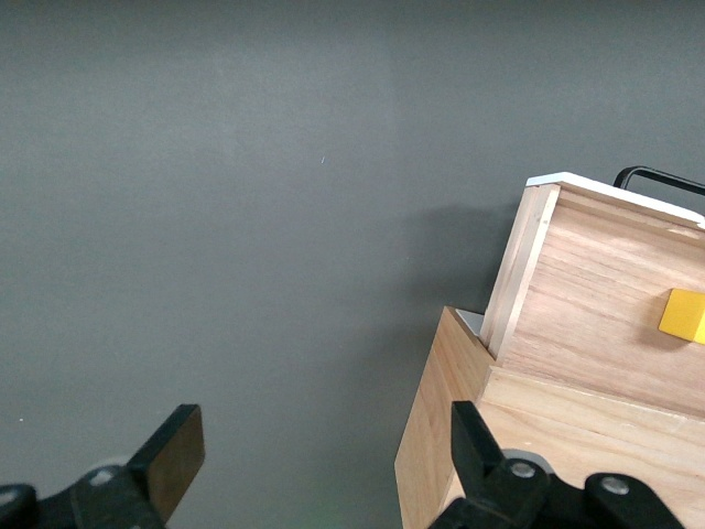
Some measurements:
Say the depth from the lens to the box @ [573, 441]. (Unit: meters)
0.396 meters.

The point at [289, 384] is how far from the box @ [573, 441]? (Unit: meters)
0.371 meters.

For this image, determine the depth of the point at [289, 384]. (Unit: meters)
0.614 meters.

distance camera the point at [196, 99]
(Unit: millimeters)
535 millimeters.

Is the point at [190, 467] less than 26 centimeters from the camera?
Yes.

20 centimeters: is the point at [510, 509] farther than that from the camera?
No.

